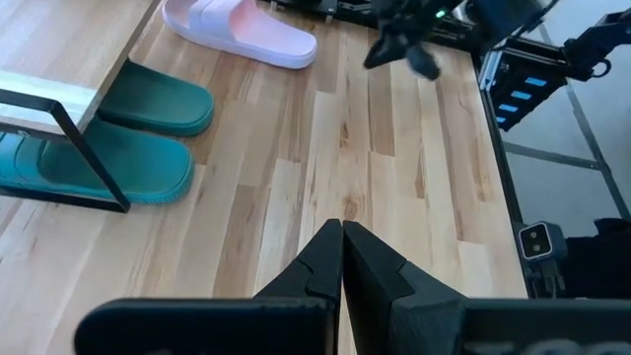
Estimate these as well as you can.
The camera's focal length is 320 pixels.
Prompt: what is distance between the surface at <343, 122> and the surface at <71, 148>
[centimetres] Number only.
Response: 35.4

Prompt: Looking at this photo, what's the depth of the surface at <450, 136> in centimetres? Number only.
Response: 53.9

Prompt: Is the surface at <71, 148> less than 80 cm from the camera?
Response: Yes.

Prompt: Depth estimate for the surface at <310, 155>, please. [centimetres] Number only.
Response: 46.0

Prompt: Say which is nearer to the lens: the surface at <343, 122> or the surface at <206, 105>.
Response: surface at <206, 105>

Prompt: Tell me: the surface at <42, 137> or the surface at <465, 181>, which is nearer the camera?
Response: surface at <42, 137>

Prompt: how far is it the surface at <450, 136> to the surface at <310, 155>
[centimetres] Number only.
Response: 25.1

